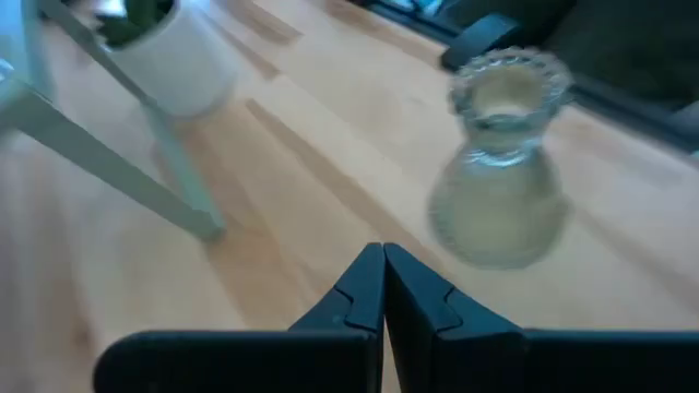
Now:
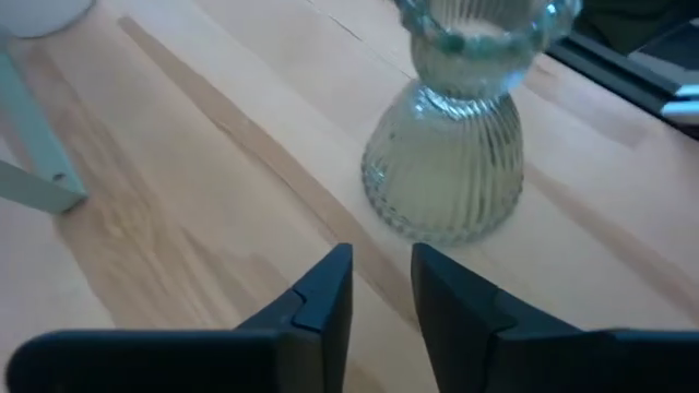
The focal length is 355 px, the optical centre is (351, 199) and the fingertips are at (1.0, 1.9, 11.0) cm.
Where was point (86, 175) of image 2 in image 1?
[224, 213]
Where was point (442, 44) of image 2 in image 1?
[475, 124]
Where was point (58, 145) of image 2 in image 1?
[205, 192]
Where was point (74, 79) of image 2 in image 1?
[216, 146]
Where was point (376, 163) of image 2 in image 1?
[439, 203]
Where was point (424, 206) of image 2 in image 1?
[479, 235]
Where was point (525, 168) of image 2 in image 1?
[570, 207]
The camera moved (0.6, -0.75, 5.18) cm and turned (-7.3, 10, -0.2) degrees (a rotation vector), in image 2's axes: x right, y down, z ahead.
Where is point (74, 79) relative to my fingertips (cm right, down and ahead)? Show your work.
In image 1: (216, 146)
Lens distortion: small
Without the rotation = (216, 146) rotated by (7.3, -10, 0.2) degrees = (134, 91)
Disparity in x = 134 - 74 = 60 px
Pixels from centre = 134 - 351 = -217 px
Depth = (focal length * move right - pixels from centre * move ahead) / disparity = (355 * 0.6 - (-217) * 5.18) / 60 = (213 - (-1124.06)) / 60 = 1337.06 / 60 = 22.3 cm
Right of the camera: about -17.7 cm
Down from the camera: about -7.7 cm
From the fingertips = (right, down, depth) - fingertips = (-17.7, -7.7, 22.3) - (1.0, 1.9, 11.0) = (-18.7, -9.6, 11.3) cm
Between the fingers? no
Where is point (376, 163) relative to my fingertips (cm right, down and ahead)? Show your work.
In image 1: (439, 203)
Lens distortion: small
Without the rotation = (439, 203) rotated by (7.3, -10, 0.2) degrees = (376, 158)
Disparity in y = 158 - 163 = -5 px, too small to triangulate
Estimated depth: about 16.5 cm
Right of the camera = (x - centre x) * depth / focal length = (376 - 351) * 16.5 / 355 = 1.2 cm
Down from the camera = (y - centre y) * depth / focal length = (163 - 199) * 16.5 / 355 = -1.7 cm
From the fingertips = (right, down, depth) - fingertips = (1.2, -1.7, 16.5) - (1.0, 1.9, 11.0) = (0.2, -3.6, 5.5) cm
Between the fingers? no
